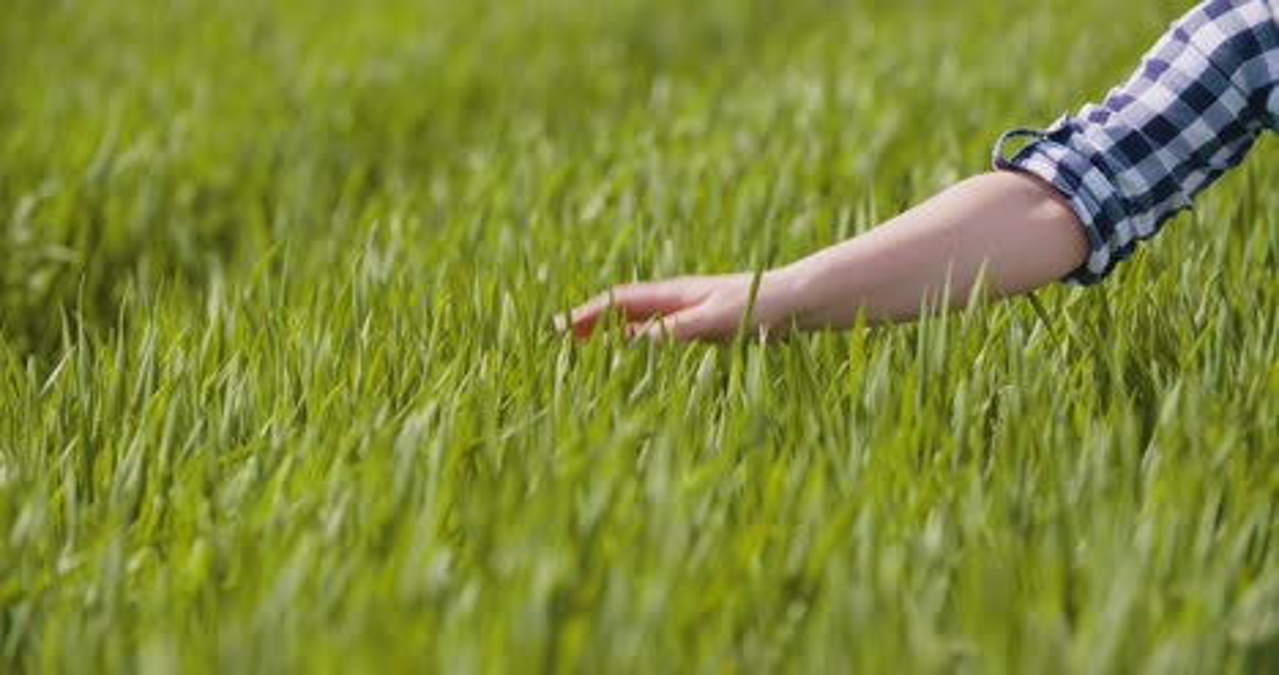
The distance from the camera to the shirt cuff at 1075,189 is 203.3 cm.
